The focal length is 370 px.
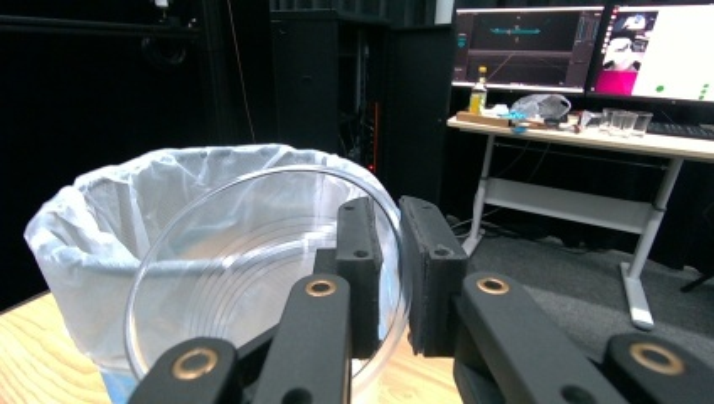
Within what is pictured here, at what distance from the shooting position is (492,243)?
2.032 meters

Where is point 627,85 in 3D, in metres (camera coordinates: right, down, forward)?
(1.103, -0.476, 1.478)

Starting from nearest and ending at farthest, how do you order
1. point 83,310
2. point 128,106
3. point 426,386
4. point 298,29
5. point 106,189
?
1. point 83,310
2. point 106,189
3. point 426,386
4. point 128,106
5. point 298,29

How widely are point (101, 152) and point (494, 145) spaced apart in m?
1.679

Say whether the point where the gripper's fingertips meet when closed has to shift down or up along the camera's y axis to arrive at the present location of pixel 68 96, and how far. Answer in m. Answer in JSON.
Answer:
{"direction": "up", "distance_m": 0.345}

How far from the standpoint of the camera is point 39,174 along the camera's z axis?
116.1 cm

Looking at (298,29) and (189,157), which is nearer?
(189,157)

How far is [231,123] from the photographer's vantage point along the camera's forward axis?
155.8 centimetres

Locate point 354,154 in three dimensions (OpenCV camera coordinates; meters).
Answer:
(-0.012, -0.287, 2.209)

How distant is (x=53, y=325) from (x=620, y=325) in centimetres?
178.2

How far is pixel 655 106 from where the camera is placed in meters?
1.452

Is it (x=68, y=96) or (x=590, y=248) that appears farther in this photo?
(x=590, y=248)

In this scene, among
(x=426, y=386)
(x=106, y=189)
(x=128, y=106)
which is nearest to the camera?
(x=106, y=189)

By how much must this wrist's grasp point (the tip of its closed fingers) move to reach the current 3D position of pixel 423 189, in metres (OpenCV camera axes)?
(0.337, -0.070, 1.780)

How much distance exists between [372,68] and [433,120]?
535 millimetres

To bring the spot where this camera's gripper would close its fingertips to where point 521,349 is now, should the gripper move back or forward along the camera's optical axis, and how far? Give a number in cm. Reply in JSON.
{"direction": "back", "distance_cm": 5.8}

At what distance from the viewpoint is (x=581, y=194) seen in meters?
1.720

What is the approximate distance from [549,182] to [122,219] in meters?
1.973

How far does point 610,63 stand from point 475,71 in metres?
0.533

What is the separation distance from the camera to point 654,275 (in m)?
1.776

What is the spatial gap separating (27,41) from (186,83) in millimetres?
491

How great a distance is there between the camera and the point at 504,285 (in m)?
0.070

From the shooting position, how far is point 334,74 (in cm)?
158.6

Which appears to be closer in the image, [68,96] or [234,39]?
[68,96]

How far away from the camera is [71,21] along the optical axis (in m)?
1.123

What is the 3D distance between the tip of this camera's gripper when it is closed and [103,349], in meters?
0.199

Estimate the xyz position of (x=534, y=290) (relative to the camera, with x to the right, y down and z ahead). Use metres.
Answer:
(0.806, 0.402, 1.650)
